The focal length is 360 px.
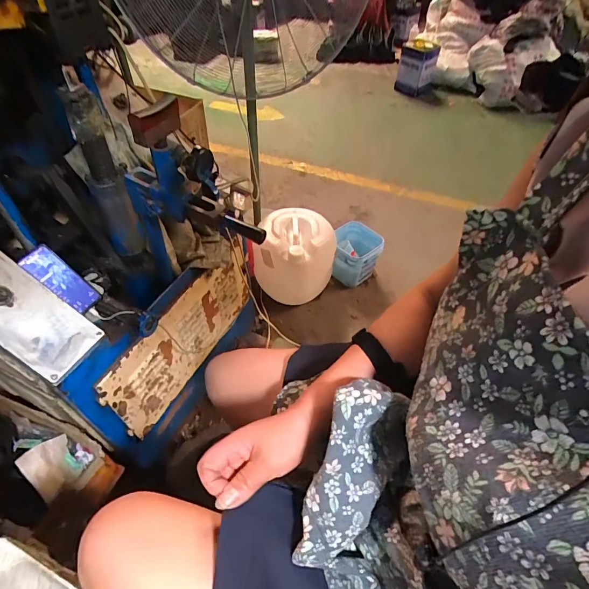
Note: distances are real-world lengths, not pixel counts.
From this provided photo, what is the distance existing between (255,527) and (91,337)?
538 millimetres

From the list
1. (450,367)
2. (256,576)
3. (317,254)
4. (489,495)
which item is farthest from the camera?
(317,254)

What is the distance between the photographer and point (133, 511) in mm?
387

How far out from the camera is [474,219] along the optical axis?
25.2cm

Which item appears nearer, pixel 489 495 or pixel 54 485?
pixel 489 495

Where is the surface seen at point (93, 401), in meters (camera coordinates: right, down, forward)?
(-0.418, 0.223, 0.760)

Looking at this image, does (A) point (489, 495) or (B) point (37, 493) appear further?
(B) point (37, 493)

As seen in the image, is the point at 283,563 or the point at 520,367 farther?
the point at 283,563

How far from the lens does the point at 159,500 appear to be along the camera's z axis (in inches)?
16.05

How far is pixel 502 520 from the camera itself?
0.184 meters

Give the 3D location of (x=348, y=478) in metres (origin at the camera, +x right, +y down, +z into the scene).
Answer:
(0.045, 0.153, 0.303)

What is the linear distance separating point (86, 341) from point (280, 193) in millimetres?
1809

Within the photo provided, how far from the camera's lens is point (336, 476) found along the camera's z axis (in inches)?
11.72

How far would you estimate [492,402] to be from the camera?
0.230 m

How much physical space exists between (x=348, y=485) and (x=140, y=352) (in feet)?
2.208

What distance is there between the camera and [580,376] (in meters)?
0.174

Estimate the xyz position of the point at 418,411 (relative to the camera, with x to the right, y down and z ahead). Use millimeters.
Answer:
(99, 93, 291)

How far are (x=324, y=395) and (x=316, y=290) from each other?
1258mm

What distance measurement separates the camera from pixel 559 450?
187 millimetres

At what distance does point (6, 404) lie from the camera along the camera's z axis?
935 mm

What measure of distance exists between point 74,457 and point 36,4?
920 mm

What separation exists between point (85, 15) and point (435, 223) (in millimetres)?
1891

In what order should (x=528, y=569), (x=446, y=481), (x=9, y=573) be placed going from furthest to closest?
1. (x=9, y=573)
2. (x=446, y=481)
3. (x=528, y=569)
